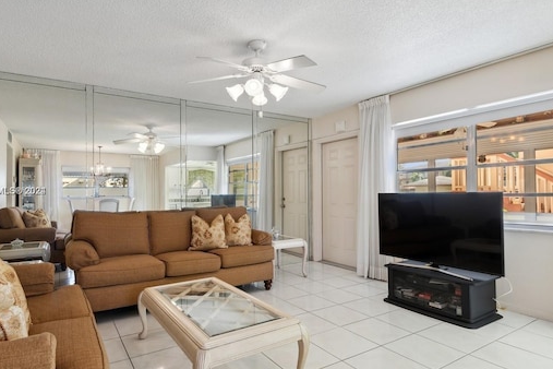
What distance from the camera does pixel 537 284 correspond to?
3.15 meters

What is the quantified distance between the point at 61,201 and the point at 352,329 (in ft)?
12.0

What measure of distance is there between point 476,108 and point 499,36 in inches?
35.2

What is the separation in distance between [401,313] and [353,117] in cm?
284

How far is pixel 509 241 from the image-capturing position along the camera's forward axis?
3.33 m

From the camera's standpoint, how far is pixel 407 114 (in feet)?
13.7

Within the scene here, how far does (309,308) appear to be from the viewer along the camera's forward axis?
10.7ft

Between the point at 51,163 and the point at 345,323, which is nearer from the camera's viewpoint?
the point at 345,323

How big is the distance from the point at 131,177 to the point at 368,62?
3175 millimetres

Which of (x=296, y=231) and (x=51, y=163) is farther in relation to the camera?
(x=296, y=231)

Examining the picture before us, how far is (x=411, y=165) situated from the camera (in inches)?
168

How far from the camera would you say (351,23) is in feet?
8.29

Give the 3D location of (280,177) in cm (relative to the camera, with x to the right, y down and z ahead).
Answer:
(6, -12, 583)

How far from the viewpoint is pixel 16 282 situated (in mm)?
1605

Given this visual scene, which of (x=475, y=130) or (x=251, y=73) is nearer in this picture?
(x=251, y=73)

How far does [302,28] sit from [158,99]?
2.43m

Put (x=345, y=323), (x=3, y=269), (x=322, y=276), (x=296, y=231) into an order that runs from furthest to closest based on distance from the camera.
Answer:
1. (x=296, y=231)
2. (x=322, y=276)
3. (x=345, y=323)
4. (x=3, y=269)

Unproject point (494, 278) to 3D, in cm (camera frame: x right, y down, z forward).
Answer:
(196, 86, 300)

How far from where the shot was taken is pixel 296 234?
5729 mm

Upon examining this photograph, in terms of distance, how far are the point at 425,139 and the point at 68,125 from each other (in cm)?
448

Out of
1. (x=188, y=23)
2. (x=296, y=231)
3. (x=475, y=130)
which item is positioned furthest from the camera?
(x=296, y=231)

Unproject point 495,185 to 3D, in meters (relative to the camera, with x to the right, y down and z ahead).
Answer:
(2.29, 0.01, 3.51)

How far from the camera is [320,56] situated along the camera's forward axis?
3088 mm
